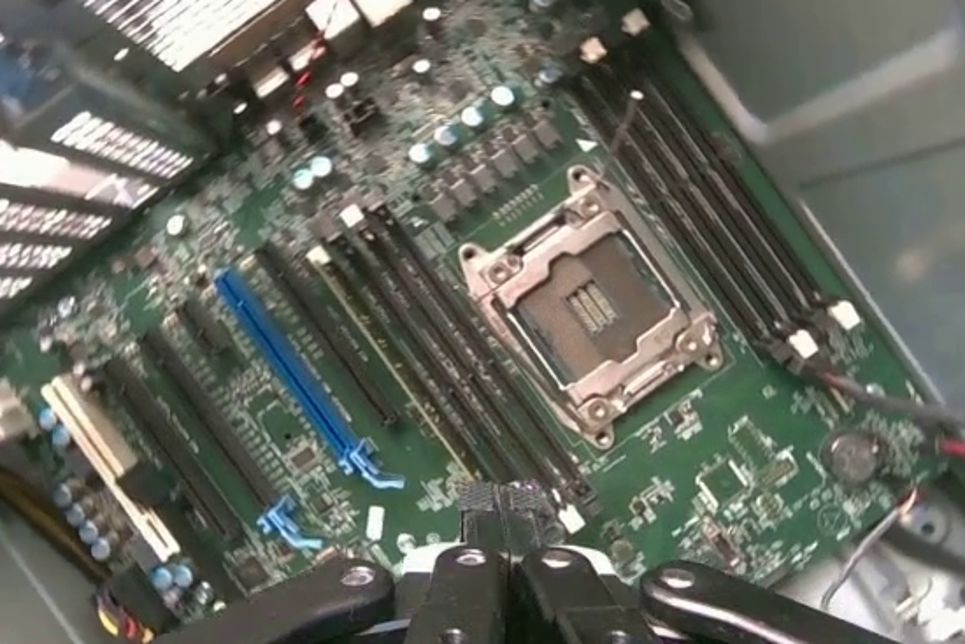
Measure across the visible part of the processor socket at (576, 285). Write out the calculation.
Real size ≈ 8.3 cm
Opposite edges: (532, 225), (652, 389)
Size in pixels = √((652 - 532)² + (389 - 225)²) = 203 px
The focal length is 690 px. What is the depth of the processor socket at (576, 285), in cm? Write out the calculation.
Distance = focal length × real size / size in pixels = 690 × 8.3 / 203 = 28.2 cm
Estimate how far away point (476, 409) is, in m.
0.287
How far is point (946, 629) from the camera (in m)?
0.301
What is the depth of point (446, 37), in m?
0.289
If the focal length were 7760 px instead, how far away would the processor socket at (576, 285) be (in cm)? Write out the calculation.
Distance = focal length × real size / size in pixels = 7760 × 8.3 / 203 = 317.3 cm
